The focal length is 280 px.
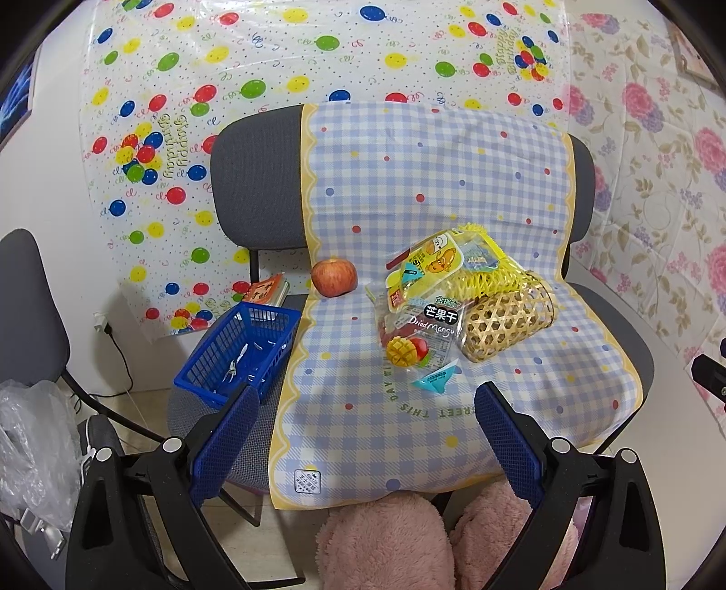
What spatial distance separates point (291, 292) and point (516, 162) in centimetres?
62.7

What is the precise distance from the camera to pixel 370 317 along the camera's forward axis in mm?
457

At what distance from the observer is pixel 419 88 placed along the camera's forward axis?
478 millimetres

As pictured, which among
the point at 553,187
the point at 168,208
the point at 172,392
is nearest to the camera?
the point at 172,392

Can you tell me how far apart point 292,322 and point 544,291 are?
34.2 centimetres

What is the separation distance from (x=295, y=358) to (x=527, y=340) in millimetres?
361

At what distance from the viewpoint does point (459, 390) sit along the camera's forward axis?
12.53 inches

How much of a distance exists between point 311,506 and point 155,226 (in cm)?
67.1

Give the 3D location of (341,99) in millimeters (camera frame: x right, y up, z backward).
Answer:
(-51, 440, -468)

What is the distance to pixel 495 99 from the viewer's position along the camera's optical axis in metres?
0.51

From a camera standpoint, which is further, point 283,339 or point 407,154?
point 407,154

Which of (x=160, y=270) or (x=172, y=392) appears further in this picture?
(x=160, y=270)

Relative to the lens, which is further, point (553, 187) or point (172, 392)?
point (553, 187)

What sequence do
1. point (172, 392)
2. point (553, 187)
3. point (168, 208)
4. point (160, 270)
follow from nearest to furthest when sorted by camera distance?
point (172, 392)
point (553, 187)
point (168, 208)
point (160, 270)

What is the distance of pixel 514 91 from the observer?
497mm

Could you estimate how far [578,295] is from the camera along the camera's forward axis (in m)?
0.49

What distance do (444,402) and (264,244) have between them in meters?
0.42

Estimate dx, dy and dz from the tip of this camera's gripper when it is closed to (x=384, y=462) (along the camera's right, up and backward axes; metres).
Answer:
(0.020, -0.128, -0.136)

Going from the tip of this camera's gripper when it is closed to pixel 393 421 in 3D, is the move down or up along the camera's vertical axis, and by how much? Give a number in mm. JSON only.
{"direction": "down", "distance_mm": 94}

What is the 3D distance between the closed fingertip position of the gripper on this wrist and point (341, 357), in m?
0.26

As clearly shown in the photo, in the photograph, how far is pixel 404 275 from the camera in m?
0.39

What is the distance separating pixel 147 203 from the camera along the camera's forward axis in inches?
18.74

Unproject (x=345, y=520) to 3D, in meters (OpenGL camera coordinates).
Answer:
(-0.022, -0.243, -0.254)

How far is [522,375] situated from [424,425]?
0.16m

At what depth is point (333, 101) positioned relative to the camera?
41.5 cm

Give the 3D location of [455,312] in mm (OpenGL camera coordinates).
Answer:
(107, -4, -321)

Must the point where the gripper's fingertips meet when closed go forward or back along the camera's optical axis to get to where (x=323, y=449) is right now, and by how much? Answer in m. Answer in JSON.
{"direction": "forward", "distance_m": 0.148}
